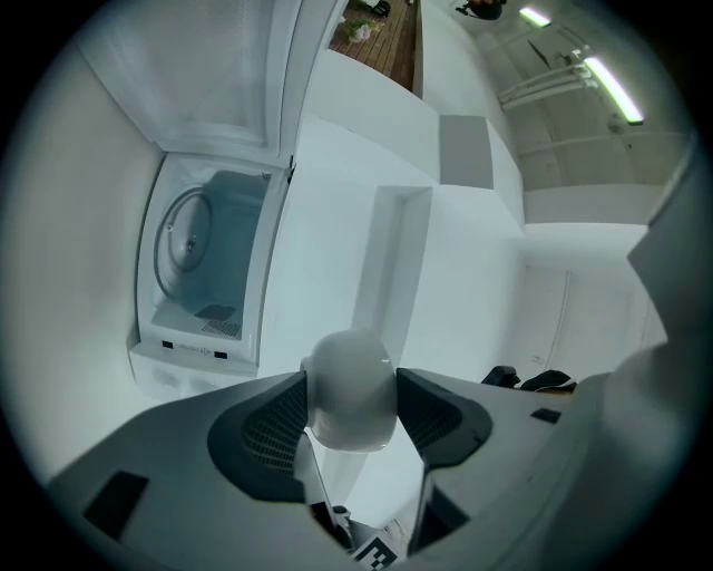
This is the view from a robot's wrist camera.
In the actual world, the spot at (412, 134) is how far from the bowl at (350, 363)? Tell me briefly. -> Around 69.6 centimeters, point to point.
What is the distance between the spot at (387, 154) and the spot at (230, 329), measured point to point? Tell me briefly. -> ~60.0 centimeters
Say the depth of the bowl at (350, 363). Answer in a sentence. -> The camera is 8.5 centimeters from the bowl at (350, 363).
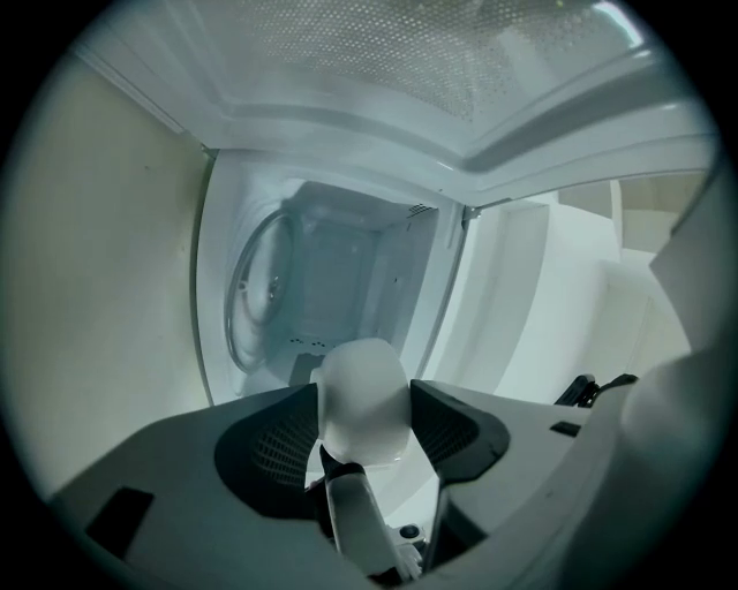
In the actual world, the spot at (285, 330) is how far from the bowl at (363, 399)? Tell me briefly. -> Around 34.9 centimeters, point to point.
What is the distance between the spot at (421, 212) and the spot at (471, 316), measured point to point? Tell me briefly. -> ~52.1 centimeters
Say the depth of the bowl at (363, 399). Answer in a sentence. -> The camera is 8.3 centimeters from the bowl at (363, 399).
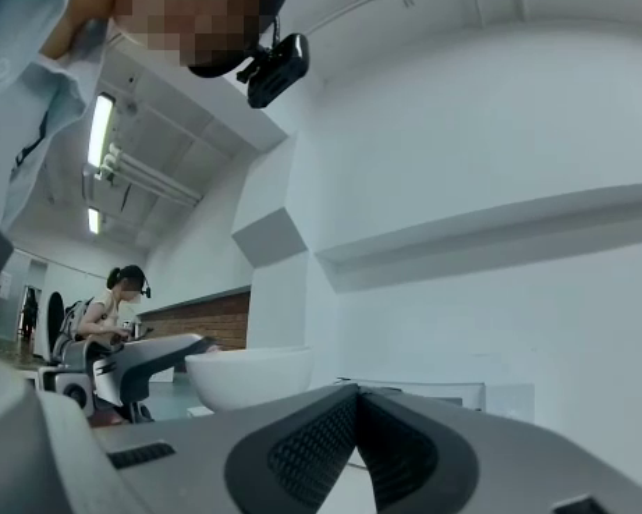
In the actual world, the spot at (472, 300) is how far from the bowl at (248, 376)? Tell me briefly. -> Around 72.3 centimeters, point to point.
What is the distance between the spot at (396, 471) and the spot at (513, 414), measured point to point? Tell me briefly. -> ~38.4 centimeters
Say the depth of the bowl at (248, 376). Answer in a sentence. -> The camera is 10.8 centimeters from the bowl at (248, 376).
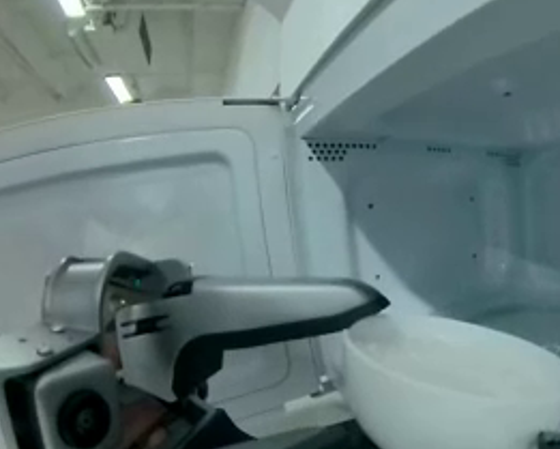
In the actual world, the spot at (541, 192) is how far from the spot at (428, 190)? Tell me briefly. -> Around 14.1 centimeters, point to point.
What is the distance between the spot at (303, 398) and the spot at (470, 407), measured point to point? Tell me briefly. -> ~20.2 centimeters
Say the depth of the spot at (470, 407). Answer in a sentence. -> The camera is 7.6 centimeters from the spot at (470, 407).
